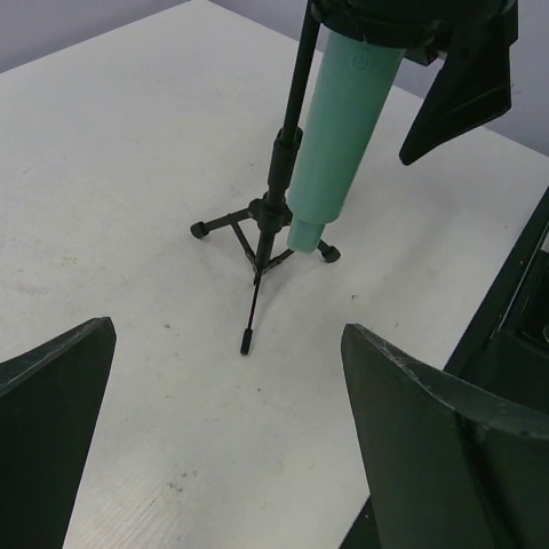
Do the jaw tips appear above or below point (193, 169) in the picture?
Below
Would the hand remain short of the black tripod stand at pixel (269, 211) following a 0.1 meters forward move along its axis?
Yes
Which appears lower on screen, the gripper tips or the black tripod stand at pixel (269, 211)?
The gripper tips
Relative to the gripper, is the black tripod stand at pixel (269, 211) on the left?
No
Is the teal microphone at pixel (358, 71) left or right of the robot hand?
right
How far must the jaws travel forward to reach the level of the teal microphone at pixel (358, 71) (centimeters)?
10.3
